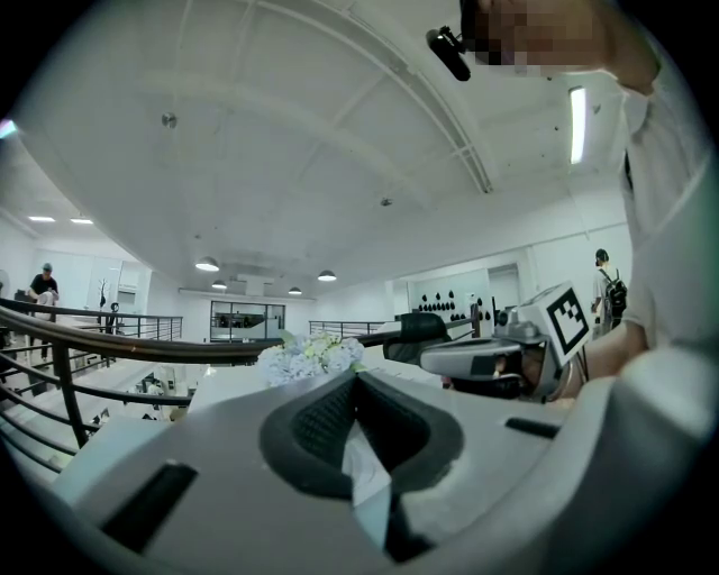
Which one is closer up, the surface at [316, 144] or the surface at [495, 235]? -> The nearer one is the surface at [316, 144].
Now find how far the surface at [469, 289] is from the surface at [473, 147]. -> I'd say 4.10 meters.
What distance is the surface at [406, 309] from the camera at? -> Looks like 6.39 meters.
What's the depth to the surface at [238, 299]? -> The surface at [238, 299] sits about 6.28 meters away.
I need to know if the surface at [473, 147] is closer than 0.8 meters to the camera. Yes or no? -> No.
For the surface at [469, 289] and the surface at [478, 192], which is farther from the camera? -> The surface at [469, 289] is the farther one.
